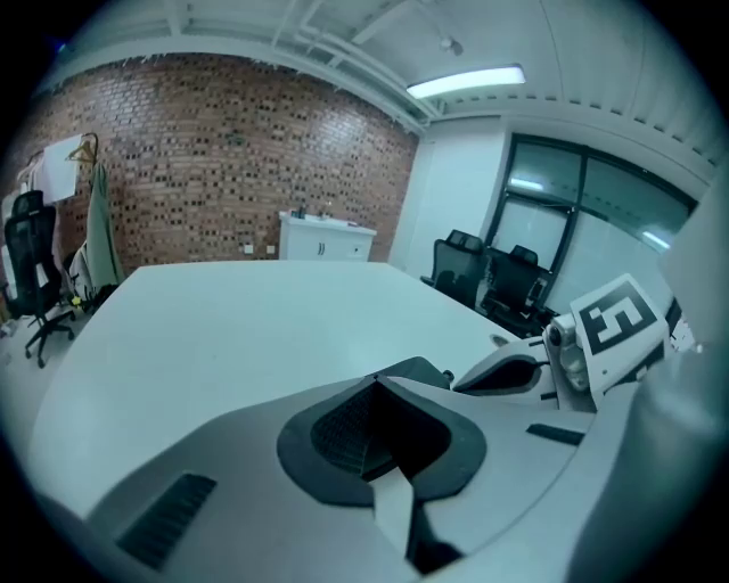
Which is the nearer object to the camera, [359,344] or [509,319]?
[359,344]

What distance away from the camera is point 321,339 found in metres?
0.23

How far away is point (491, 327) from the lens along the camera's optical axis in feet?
1.23

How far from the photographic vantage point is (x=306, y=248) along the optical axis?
1.58 metres

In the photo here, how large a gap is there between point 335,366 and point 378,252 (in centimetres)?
267.3

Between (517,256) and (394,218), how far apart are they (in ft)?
6.01

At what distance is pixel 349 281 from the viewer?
1.439 feet

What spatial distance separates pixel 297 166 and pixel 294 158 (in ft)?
0.30

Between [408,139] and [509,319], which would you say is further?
[408,139]

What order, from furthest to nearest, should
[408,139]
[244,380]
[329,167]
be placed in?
[408,139] → [329,167] → [244,380]

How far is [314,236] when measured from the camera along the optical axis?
1.57 metres

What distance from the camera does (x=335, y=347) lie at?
0.744 feet

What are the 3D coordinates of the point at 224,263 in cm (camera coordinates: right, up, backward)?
(-37.2, 7.3, -35.9)

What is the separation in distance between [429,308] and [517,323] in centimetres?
142.3

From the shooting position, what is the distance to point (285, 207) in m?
1.66

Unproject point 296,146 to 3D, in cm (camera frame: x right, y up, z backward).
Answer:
(-78.0, 152.5, -139.8)

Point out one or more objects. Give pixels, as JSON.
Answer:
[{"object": "case", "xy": [419, 366]}]

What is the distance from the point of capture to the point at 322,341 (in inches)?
9.16
